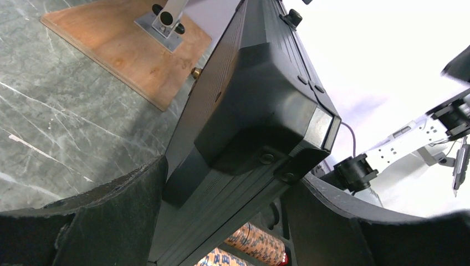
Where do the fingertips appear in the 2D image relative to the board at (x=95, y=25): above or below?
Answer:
below
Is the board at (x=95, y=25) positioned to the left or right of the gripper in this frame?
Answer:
left
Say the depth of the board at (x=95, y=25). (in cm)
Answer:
about 41.7 cm
